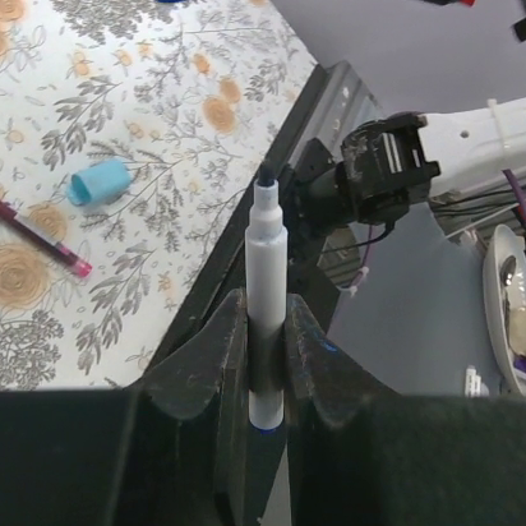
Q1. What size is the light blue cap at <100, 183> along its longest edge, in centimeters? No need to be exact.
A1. About 5 cm.

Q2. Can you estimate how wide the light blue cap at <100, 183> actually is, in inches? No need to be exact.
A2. About 1 in.

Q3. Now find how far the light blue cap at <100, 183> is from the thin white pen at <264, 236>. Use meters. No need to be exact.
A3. About 0.27 m.

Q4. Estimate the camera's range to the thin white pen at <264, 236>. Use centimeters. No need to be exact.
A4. About 11 cm.

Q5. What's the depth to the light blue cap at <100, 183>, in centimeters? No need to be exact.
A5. About 35 cm.

